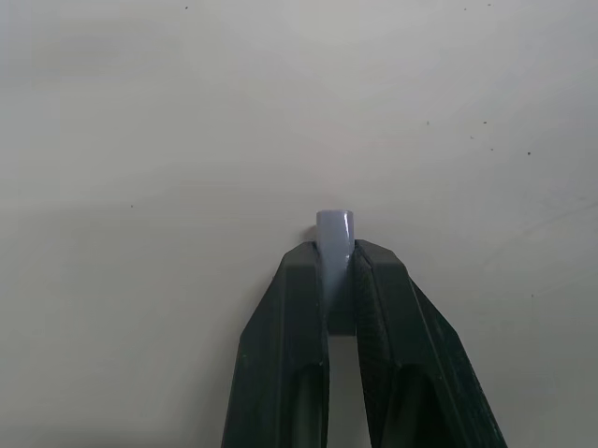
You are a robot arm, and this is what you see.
<question>Is the spot at pixel <227, 210> nearer the camera than the spot at pixel <248, 345> is?</question>
<answer>Nope</answer>
<question>Is the tiny grey cap @ <335, 238> nearer the camera than the spot at pixel <249, 344> is?</question>
<answer>Nope</answer>
<question>how far the tiny grey cap @ <335, 238> from the spot at pixel <249, 344>
Answer in cm. No need to be exact.</question>
<answer>About 4 cm</answer>
<question>Now find how far the spot at pixel <227, 210> is from the spot at pixel <357, 193>. Answer in cm. No need to be exact.</question>
<answer>About 4 cm</answer>
<question>The spot at pixel <357, 193> — depth? Answer in cm. No need to be exact.</question>
<answer>About 10 cm</answer>
<question>Depth reading at the spot at pixel <181, 387>? Answer in cm. No need to be exact.</question>
<answer>About 9 cm</answer>
<question>Is the spot at pixel <391, 218> less than 25 cm out from the lens?</question>
<answer>Yep</answer>
